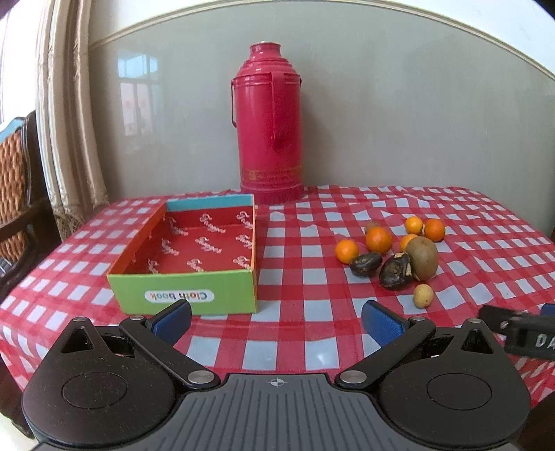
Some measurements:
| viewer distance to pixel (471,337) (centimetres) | 7.3 |
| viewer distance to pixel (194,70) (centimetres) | 54.6 |
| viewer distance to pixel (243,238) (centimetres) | 41.9 |
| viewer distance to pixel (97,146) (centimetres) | 63.3 |
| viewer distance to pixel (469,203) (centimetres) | 53.0 |
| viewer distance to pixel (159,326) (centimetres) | 9.6 |
